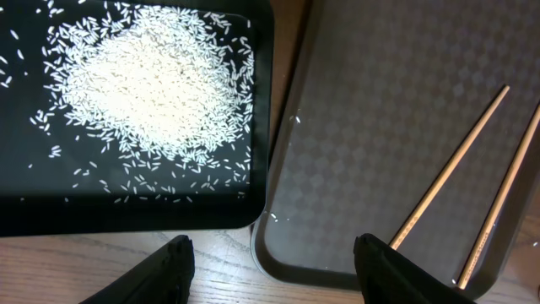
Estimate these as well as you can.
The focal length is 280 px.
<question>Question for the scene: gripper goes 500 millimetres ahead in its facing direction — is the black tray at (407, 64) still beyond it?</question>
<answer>No</answer>
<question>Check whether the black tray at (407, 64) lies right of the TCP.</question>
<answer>Yes</answer>
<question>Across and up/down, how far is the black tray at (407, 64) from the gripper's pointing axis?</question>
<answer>Right 133 millimetres, up 32 millimetres</answer>
